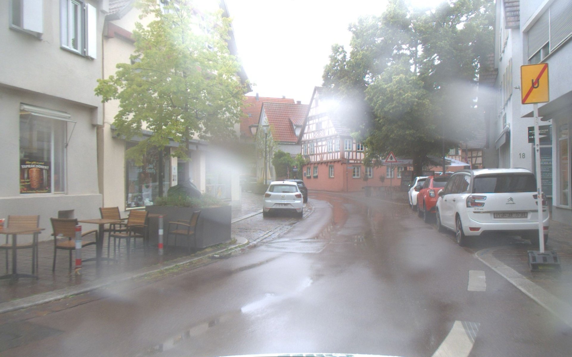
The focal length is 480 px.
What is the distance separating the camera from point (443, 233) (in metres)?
12.7

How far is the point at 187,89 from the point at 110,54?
4.69 meters

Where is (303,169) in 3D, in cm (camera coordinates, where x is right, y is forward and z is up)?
(153, 5668, 68)

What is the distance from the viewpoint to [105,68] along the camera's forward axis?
14.5 meters

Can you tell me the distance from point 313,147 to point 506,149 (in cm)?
3202

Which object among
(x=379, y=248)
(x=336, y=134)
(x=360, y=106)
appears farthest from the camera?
(x=336, y=134)

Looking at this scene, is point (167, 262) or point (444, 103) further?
point (444, 103)

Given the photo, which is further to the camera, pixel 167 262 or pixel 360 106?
pixel 360 106

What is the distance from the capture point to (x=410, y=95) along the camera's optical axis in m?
23.2

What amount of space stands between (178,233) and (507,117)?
17.4 metres

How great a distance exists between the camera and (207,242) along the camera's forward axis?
10.6m

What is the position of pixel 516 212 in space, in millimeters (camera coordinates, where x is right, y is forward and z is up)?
(4596, 9803, -717)

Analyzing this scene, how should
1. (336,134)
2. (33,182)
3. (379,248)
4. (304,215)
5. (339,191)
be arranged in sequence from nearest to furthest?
(379,248), (33,182), (304,215), (339,191), (336,134)

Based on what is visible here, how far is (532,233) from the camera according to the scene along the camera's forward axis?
10325mm

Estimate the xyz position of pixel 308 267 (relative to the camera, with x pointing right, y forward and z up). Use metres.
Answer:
(0.31, 8.51, -1.55)

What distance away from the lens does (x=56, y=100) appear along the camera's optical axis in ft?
39.6

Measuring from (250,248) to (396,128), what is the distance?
1587cm

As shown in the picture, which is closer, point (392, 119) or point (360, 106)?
point (392, 119)

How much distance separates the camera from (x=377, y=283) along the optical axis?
699cm

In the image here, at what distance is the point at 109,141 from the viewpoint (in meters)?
14.7

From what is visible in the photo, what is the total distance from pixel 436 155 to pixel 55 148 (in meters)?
30.4

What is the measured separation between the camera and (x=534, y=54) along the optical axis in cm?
1493

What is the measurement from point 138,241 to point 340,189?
4032cm
